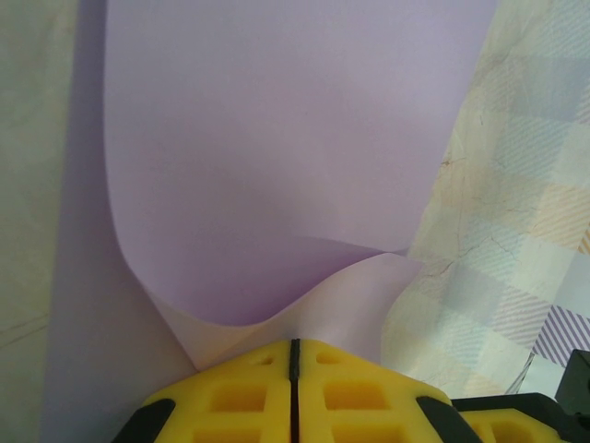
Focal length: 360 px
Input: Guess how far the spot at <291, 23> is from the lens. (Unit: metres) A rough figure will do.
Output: About 0.06m
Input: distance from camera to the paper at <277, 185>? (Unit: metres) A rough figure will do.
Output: About 0.07m
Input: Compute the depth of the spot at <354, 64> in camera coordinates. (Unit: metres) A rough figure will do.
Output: About 0.07m
